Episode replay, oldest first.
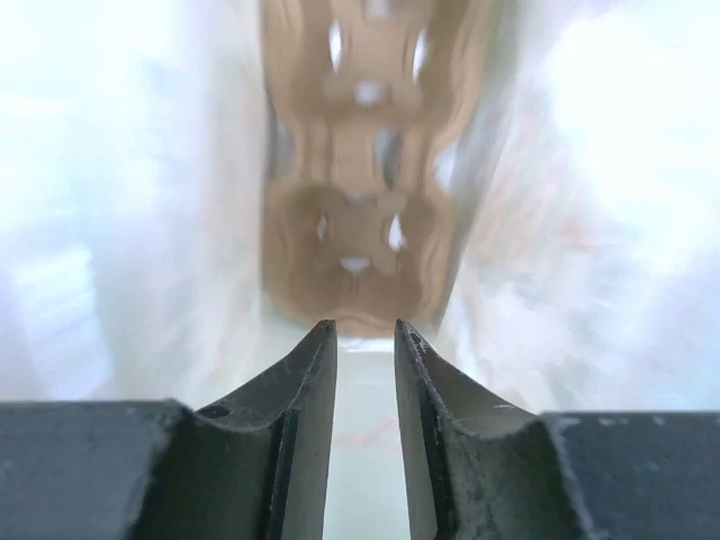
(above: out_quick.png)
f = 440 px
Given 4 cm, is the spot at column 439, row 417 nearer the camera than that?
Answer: no
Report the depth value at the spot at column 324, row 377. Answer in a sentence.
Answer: Its depth is about 10.8 cm.
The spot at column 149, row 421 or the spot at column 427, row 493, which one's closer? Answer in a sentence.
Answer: The spot at column 149, row 421 is nearer.
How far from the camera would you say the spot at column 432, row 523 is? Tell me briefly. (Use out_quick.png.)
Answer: 7.1 cm, roughly.
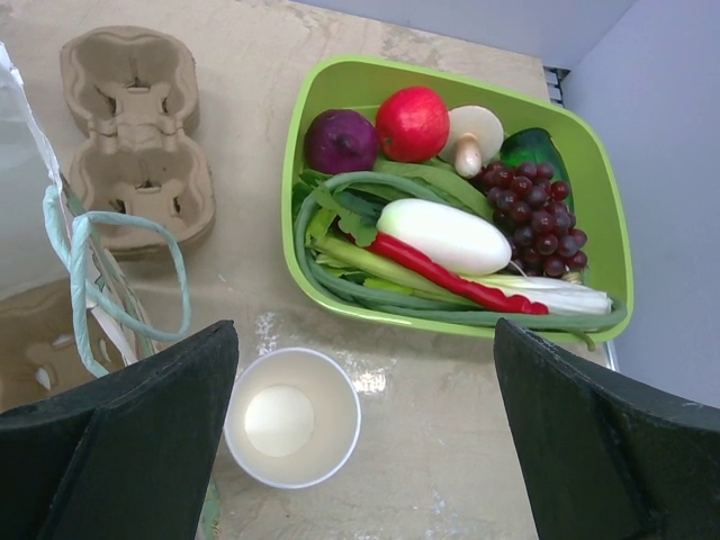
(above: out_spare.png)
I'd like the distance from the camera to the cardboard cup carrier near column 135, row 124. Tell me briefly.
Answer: Estimated at 36.2 cm.
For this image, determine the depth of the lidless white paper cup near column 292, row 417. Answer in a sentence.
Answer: The lidless white paper cup near column 292, row 417 sits about 38.4 cm away.
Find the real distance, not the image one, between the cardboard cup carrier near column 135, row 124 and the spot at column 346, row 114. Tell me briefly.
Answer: Approximately 18.9 cm.
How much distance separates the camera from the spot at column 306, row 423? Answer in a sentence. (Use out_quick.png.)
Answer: That's 8.1 cm.
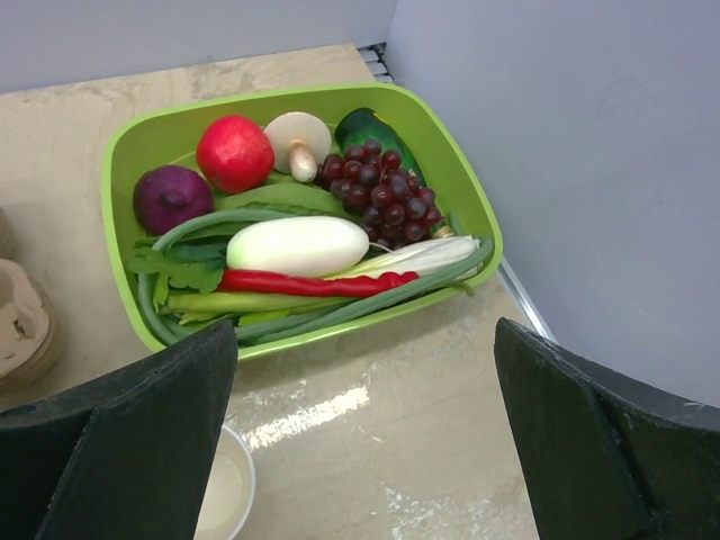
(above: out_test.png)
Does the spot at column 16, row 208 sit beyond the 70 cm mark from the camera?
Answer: no
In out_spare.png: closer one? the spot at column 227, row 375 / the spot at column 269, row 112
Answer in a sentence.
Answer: The spot at column 227, row 375 is in front.
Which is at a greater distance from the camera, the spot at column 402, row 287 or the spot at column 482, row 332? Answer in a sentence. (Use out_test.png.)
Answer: It's the spot at column 482, row 332.
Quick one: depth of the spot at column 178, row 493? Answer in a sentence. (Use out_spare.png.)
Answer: The depth is 10.2 cm.
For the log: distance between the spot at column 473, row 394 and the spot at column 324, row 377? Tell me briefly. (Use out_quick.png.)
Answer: Close to 3.9 cm.
